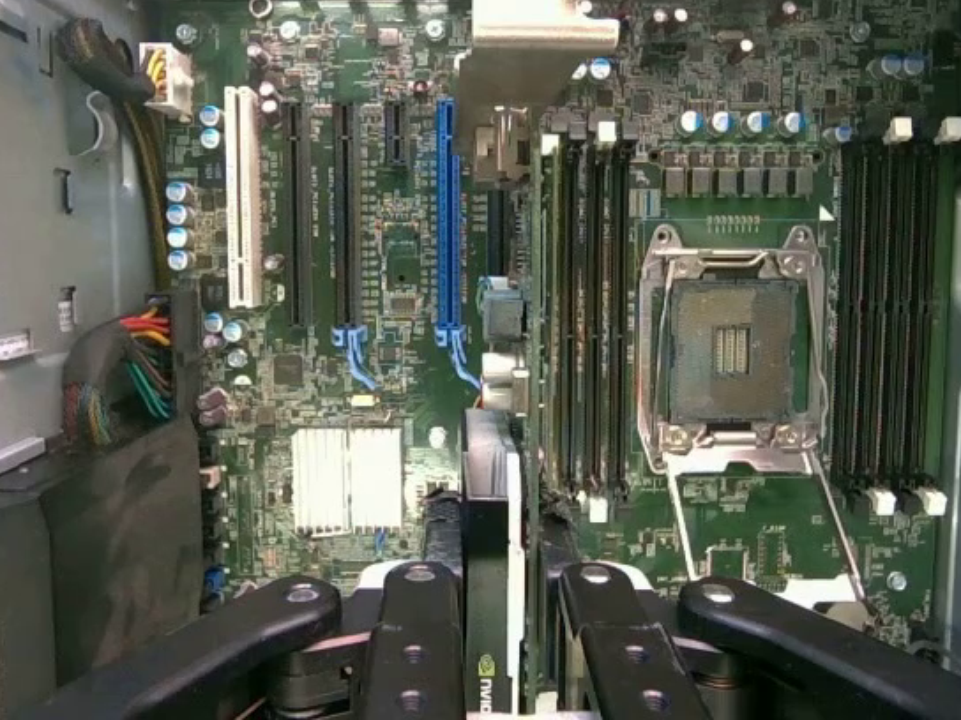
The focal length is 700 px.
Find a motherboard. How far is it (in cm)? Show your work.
Position in the image: (716, 242)
Endpoints: (171, 264), (946, 297)
Size in the image = √((946 − 171)² + (297 − 264)²) = 776 px
Physical size ≈ 31.5 cm
Depth = focal length × physical size / size in the image = 700 × 31.5 / 776 = 28.4 cm
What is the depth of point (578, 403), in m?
0.285
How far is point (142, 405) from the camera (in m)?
0.256
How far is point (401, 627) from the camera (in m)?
0.090
